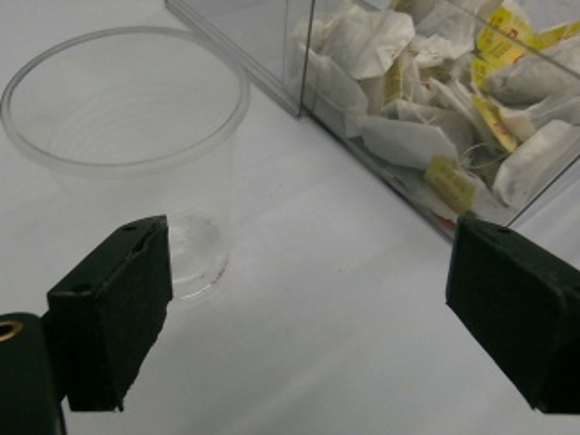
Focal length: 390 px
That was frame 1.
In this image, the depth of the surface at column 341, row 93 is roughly 21.9 centimeters.
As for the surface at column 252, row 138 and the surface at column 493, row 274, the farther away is the surface at column 252, row 138.
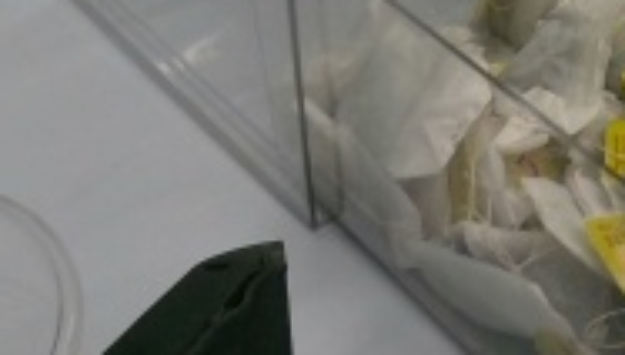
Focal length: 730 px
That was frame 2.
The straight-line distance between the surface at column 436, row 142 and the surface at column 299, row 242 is 7.4 centimeters.
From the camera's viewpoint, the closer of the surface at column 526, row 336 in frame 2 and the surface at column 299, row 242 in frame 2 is the surface at column 526, row 336 in frame 2.
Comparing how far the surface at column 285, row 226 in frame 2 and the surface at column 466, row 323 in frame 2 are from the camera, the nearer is the surface at column 466, row 323 in frame 2.
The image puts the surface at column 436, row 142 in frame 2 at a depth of 19.1 centimeters.
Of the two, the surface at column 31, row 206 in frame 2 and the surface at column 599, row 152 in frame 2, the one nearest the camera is the surface at column 599, row 152 in frame 2.
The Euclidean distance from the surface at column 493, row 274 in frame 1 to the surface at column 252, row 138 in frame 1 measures 18.4 centimeters.
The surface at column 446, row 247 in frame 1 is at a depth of 20.6 centimeters.
